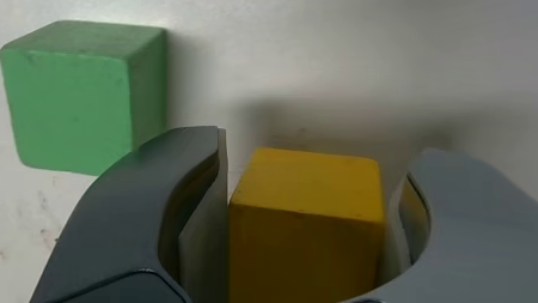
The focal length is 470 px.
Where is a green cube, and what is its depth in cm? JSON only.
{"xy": [86, 83], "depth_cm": 13.4}
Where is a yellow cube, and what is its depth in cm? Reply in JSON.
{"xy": [306, 219], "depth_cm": 11.3}
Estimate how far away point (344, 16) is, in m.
0.151
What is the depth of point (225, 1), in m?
0.155
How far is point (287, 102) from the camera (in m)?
0.170
